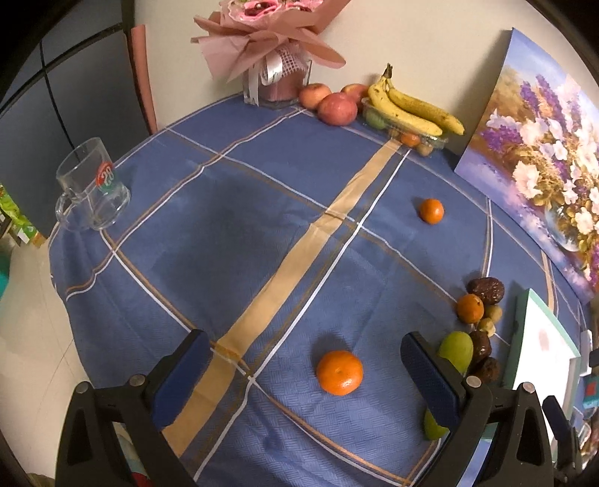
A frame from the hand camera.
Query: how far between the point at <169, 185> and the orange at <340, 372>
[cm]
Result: Somewhere around 31.8 centimetres.
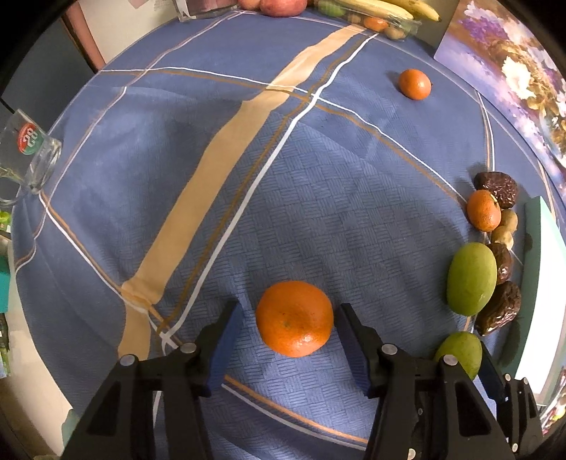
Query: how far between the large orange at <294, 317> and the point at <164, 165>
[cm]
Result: Somewhere around 13.7 centimetres.
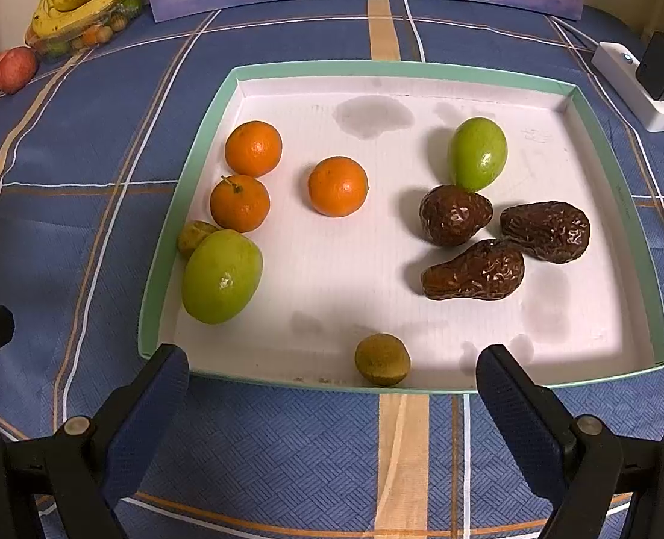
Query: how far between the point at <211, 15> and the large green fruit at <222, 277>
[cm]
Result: Somewhere around 38.7 centimetres.
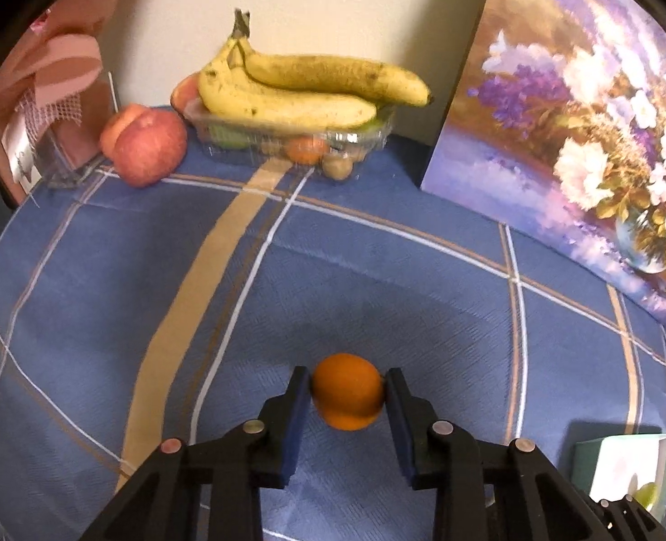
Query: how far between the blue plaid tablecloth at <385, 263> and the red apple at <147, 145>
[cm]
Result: Somewhere around 22.5 centimetres.
